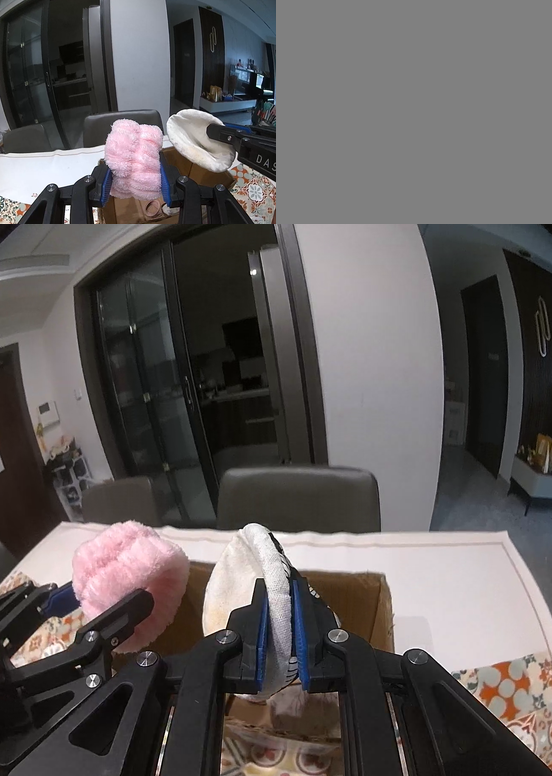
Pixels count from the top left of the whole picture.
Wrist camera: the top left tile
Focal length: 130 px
quick check: the fluffy pink towel at (134, 160) or the bench at (33, 164) closer to cam? Tell me briefly.
The fluffy pink towel.

What's the distance to pixel (58, 26) from the camera position in centimetres? A rough figure will do. Tell me briefly.
About 225 cm.

Which one is farther, camera-wise: pixel (45, 41) or pixel (210, 60)? Tell me briefly.
pixel (210, 60)

Could you estimate how far pixel (191, 134) is from the camera in centimetres? A rough figure will do. Answer in a sentence.
I'd say 16 cm.

